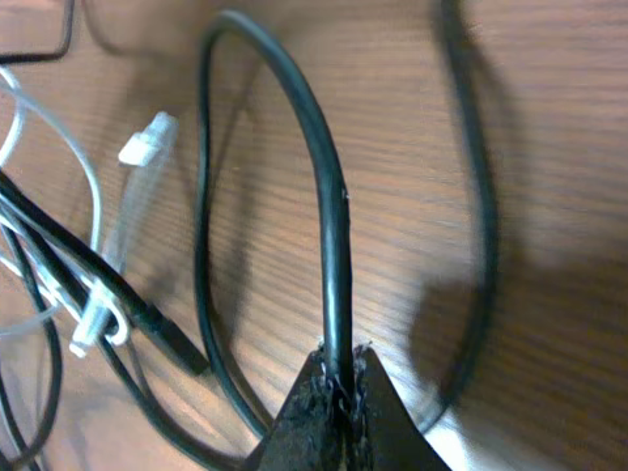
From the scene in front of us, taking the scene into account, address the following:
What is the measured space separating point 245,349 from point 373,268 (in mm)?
58

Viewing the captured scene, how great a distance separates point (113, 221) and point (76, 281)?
4.7 cm

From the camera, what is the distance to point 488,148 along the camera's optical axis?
11.0 cm

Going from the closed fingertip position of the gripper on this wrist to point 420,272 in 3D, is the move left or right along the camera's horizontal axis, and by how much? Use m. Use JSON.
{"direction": "right", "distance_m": 0.026}

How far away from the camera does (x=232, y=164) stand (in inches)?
6.53

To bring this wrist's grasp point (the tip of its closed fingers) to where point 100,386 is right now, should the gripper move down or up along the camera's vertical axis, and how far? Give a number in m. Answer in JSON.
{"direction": "down", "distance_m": 0.036}

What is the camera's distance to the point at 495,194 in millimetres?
108

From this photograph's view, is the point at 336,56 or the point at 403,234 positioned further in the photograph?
the point at 336,56

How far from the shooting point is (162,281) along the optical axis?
18.2 cm

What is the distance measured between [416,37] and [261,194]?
0.073 m

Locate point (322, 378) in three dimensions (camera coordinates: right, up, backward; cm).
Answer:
(0.2, -2.8, -8.4)

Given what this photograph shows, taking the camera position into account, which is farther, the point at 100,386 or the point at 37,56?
the point at 37,56

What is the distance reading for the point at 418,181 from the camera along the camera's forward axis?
4.75 inches

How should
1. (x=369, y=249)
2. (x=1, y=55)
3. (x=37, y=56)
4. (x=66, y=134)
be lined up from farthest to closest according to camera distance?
(x=1, y=55) → (x=37, y=56) → (x=66, y=134) → (x=369, y=249)

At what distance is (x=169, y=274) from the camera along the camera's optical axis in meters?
0.180

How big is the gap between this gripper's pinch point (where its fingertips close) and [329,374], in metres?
0.014

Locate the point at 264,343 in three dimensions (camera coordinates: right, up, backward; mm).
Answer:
(-17, -37, -146)

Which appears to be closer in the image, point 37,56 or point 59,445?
point 59,445

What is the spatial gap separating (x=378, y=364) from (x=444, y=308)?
0.037 metres

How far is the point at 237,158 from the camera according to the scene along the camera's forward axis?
0.165 meters

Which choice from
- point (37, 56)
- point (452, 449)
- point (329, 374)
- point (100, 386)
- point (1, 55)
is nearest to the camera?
point (329, 374)

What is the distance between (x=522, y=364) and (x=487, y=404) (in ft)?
0.044

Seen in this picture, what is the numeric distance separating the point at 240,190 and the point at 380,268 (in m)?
0.066

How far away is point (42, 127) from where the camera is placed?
270 millimetres

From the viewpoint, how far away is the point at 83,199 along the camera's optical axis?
0.230 m

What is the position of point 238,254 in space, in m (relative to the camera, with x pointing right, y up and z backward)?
(-0.027, -0.007, -0.158)

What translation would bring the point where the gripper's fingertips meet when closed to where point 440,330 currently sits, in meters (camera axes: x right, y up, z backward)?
(0.030, 0.009, -0.017)
